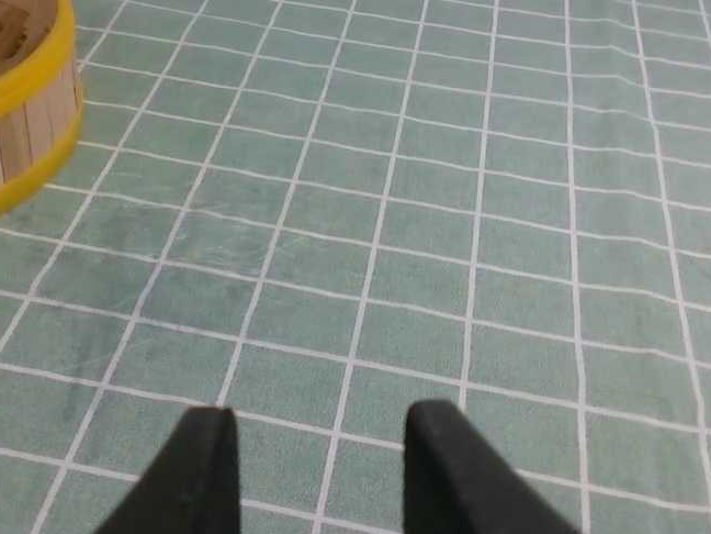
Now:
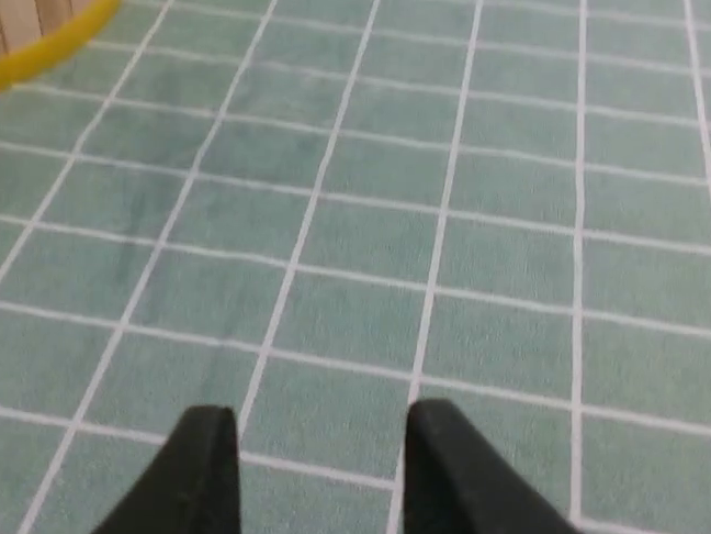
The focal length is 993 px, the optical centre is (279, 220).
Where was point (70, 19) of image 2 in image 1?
[30, 165]
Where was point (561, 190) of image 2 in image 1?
[451, 344]
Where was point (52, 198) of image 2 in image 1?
[8, 339]
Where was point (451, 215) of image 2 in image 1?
[357, 364]
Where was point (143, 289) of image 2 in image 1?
[86, 429]
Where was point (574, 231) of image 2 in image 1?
[460, 382]
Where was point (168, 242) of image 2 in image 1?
[110, 384]
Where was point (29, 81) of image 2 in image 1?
out of view
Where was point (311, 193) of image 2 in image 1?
[237, 340]
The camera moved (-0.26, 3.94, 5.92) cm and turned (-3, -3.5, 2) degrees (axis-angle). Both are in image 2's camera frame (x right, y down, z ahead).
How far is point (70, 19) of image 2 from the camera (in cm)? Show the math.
Same point in image 1: (30, 165)
Lens distortion: small
Corrected for the turn = (30, 165) rotated by (3, 3.5, -2) degrees = (90, 121)
Parallax in y = 121 - 19 = 102 px
Pixels from centre = 121 - 220 = -99 px
Depth = (focal length · move down - pixels from centre · move ahead) / parallax = (993 · 3.94 - (-99) · 5.92) / 102 = (3912.42 - (-586.08)) / 102 = 4498.5 / 102 = 44.1 cm
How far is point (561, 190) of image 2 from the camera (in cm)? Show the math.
Same point in image 1: (451, 344)
Lens distortion: small
Corrected for the turn = (451, 344) rotated by (3, 3.5, -2) degrees = (517, 286)
Parallax in y = 286 - 190 = 96 px
Pixels from centre = 286 - 220 = 66 px
Depth = (focal length · move down - pixels from centre · move ahead) / parallax = (993 · 3.94 - 66 · 5.92) / 96 = (3912.42 - 390.72) / 96 = 3521.7 / 96 = 36.7 cm
